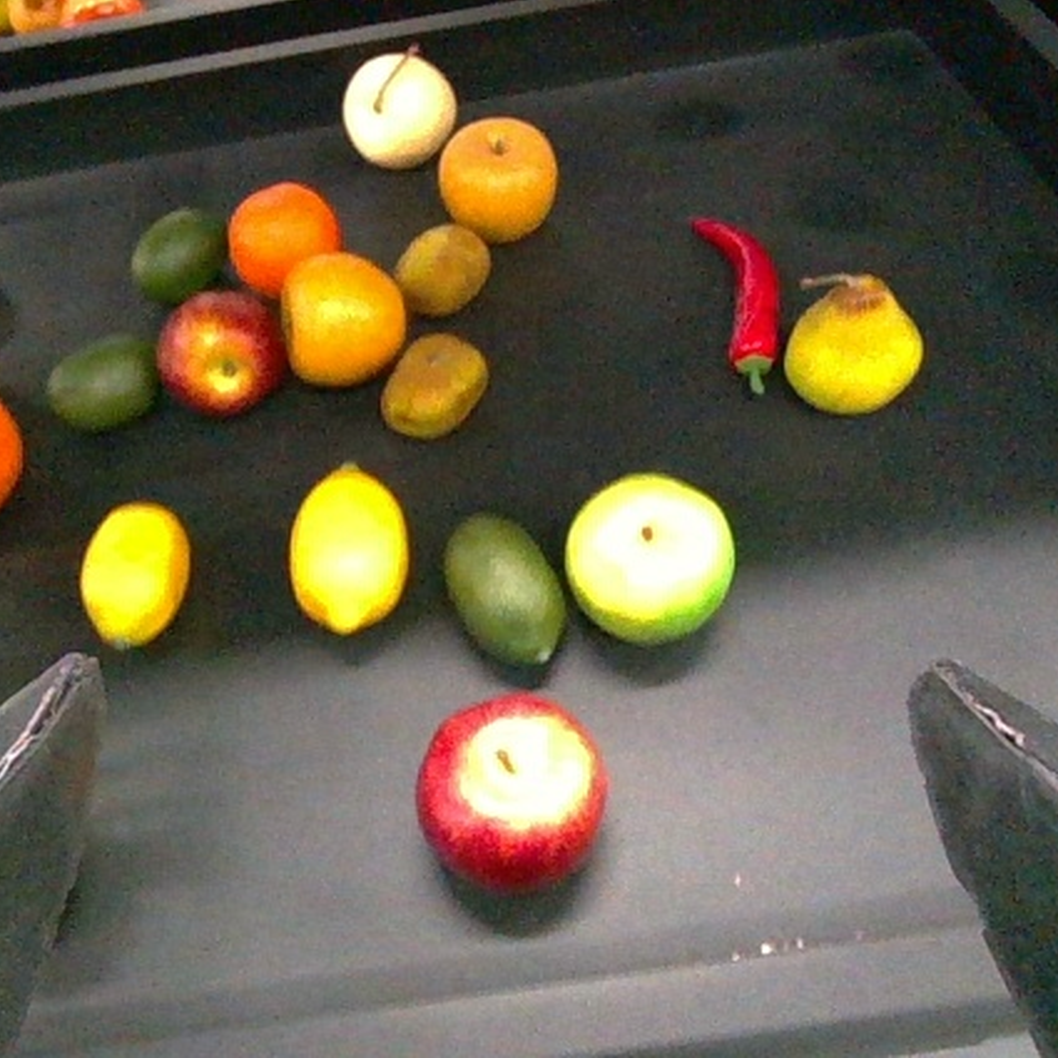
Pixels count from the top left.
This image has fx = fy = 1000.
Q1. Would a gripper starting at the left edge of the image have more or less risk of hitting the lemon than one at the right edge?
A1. More.

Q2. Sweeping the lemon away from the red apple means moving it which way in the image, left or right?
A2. Left.

